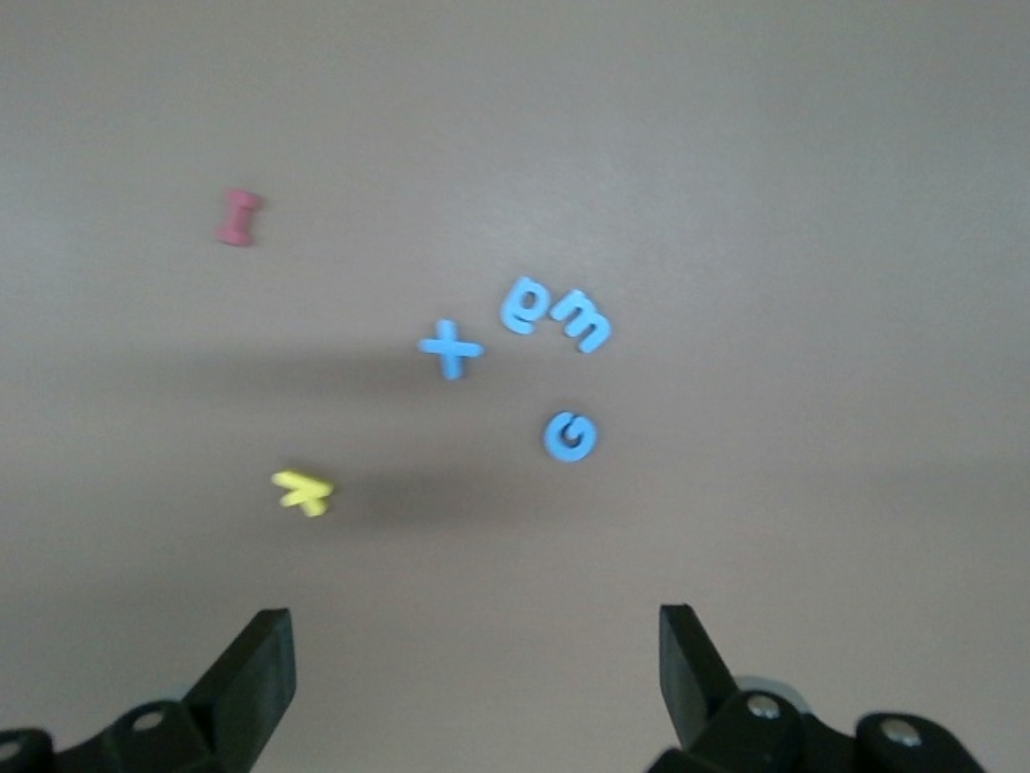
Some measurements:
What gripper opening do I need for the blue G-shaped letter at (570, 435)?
35 mm
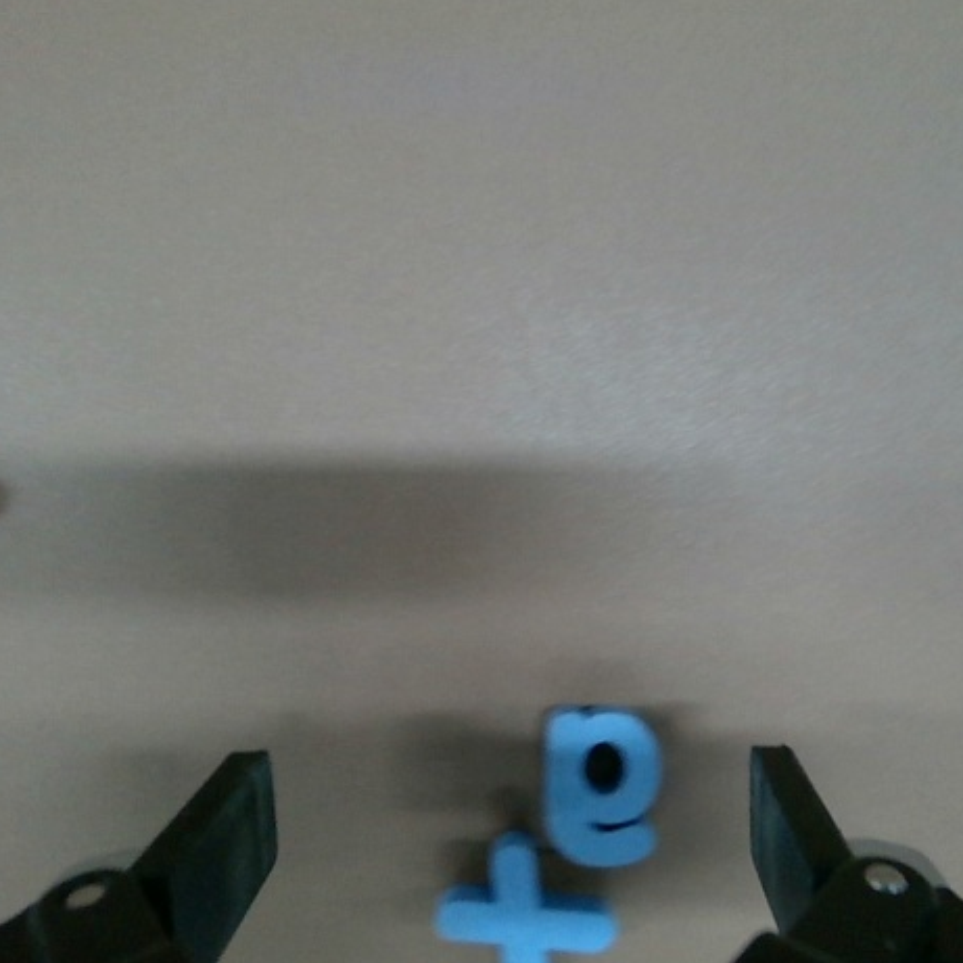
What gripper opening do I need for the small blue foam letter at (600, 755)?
24 mm
